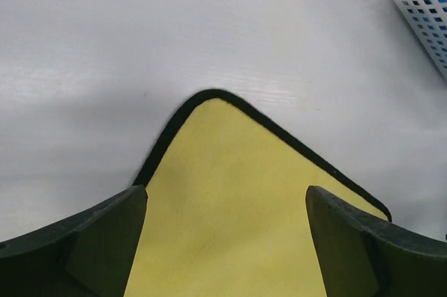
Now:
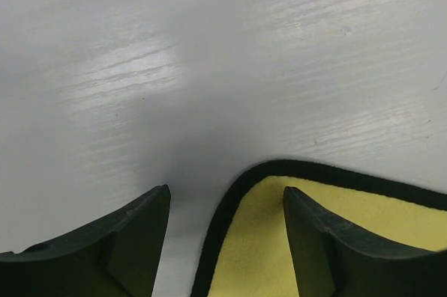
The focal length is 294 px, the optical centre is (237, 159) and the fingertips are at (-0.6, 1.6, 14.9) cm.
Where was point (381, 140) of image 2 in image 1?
[280, 101]
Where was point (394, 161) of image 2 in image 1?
[285, 118]
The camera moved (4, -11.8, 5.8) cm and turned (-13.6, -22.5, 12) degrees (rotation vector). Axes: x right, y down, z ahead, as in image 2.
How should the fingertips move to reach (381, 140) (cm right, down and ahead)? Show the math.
Same point in image 1: (280, 101)
Lens distortion: small
With the camera's turn undone = (280, 101) rotated by (13.6, 22.5, -12) degrees = (397, -16)
Shift in y = -16 - 140 = -156 px
Pixels from centre = -16 - 159 = -175 px
Depth = (focal length · move down - pixels from centre · move ahead) / shift = (294 · (-11.8) - (-175) · 5.8) / (-156) = (-3469.2 - (-1015)) / (-156) = -2454.2 / (-156) = 15.7 cm
Right of the camera = (x - centre x) · depth / focal length = (381 - 237) · 15.7 / 294 = 7.7 cm
Down from the camera = (y - centre y) · depth / focal length = (140 - 159) · 15.7 / 294 = -1.0 cm
From the fingertips = (right, down, depth) - fingertips = (7.7, -1.0, 15.7) - (-0.6, 1.6, 14.9) = (8.3, -2.6, 0.8) cm
Between the fingers? no
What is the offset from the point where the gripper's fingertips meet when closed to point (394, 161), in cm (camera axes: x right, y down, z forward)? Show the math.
Same point in image 1: (285, 118)
Lens distortion: small
With the camera's turn undone = (285, 118) rotated by (13.6, 22.5, -12) degrees = (407, 4)
Shift in y = 4 - 161 = -157 px
Pixels from centre = 4 - 159 = -155 px
Depth = (focal length · move down - pixels from centre · move ahead) / shift = (294 · (-11.8) - (-155) · 5.8) / (-157) = (-3469.2 - (-899)) / (-157) = -2570.2 / (-157) = 16.4 cm
Right of the camera = (x - centre x) · depth / focal length = (394 - 237) · 16.4 / 294 = 8.8 cm
Down from the camera = (y - centre y) · depth / focal length = (161 - 159) · 16.4 / 294 = 0.1 cm
From the fingertips = (right, down, depth) - fingertips = (8.8, 0.1, 16.4) - (-0.6, 1.6, 14.9) = (9.4, -1.5, 1.5) cm
Between the fingers? no
